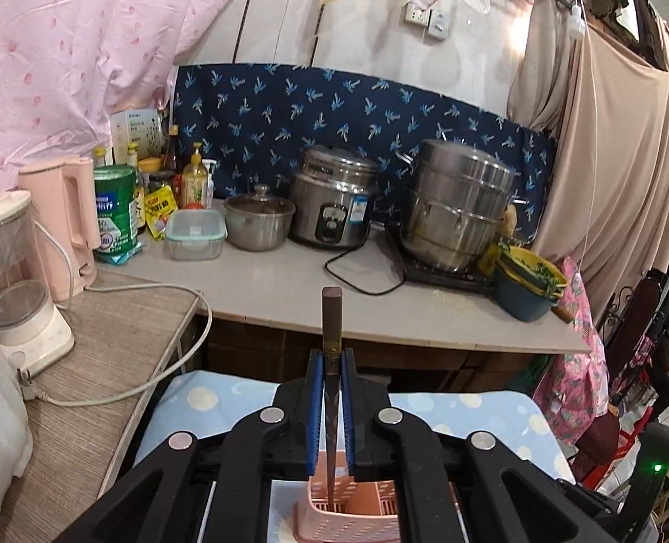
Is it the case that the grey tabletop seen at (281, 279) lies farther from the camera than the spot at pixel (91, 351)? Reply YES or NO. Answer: YES
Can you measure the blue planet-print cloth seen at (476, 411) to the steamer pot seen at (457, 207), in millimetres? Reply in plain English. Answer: approx 464mm
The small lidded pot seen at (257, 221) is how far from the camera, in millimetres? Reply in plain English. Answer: Somewhere near 699mm.
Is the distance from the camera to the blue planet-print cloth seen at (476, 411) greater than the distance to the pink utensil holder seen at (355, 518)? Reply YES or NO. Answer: YES
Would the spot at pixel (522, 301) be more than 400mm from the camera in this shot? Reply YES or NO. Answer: YES
